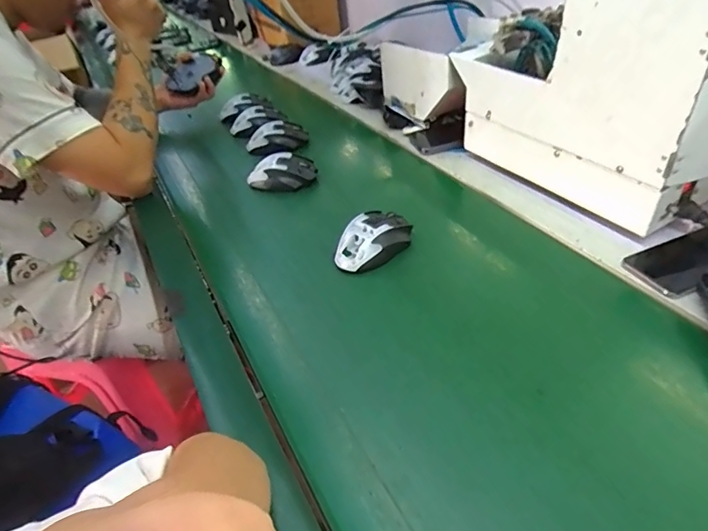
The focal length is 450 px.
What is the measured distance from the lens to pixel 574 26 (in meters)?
0.517

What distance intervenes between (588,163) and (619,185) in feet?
0.167

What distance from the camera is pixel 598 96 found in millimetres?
529

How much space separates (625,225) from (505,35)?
0.319 m

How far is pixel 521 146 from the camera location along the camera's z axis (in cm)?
66.2

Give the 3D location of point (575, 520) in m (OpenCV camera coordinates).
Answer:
(0.158, 0.182, 0.325)

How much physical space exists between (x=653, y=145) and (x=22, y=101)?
0.787m

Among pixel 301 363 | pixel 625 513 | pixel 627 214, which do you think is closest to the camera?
pixel 625 513

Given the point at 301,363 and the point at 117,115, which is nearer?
the point at 301,363

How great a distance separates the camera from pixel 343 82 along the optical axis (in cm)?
113.5

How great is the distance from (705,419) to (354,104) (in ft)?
2.850

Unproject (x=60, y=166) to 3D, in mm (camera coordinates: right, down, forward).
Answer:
(-442, -149, 682)

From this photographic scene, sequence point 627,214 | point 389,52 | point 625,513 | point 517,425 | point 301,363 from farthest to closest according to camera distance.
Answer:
point 389,52
point 627,214
point 301,363
point 517,425
point 625,513

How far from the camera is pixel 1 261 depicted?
0.767 meters

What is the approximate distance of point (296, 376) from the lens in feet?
1.528

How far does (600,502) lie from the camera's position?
0.337 meters

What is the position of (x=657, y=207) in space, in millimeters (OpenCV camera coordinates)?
(348, -66, 520)

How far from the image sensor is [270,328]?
0.519m

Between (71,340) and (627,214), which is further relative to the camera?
(71,340)

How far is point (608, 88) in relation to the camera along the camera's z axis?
1.688 feet

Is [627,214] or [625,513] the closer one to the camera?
[625,513]

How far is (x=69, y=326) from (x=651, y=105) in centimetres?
96.1

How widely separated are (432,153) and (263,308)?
441 mm
